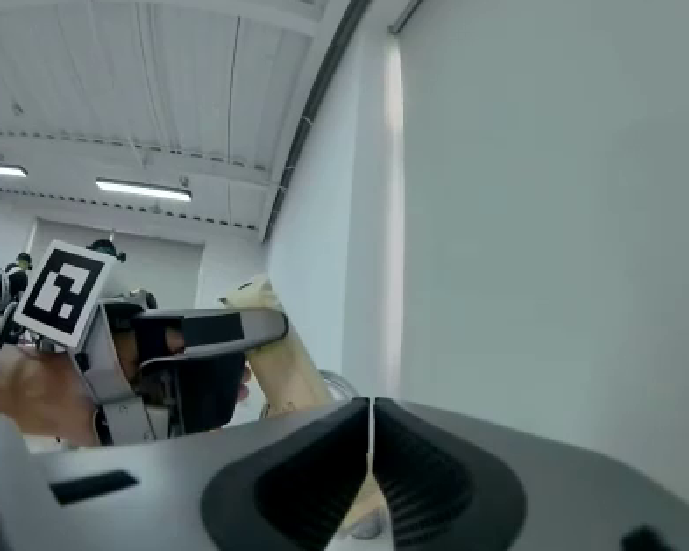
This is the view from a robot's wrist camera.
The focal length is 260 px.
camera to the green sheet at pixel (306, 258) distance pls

I don't see the green sheet anywhere in the frame.

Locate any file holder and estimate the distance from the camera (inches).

I can't find the file holder in this picture.

Which one is more distant from the lens: the point at (418, 55) or the tube at pixel (270, 357)?

The point at (418, 55)

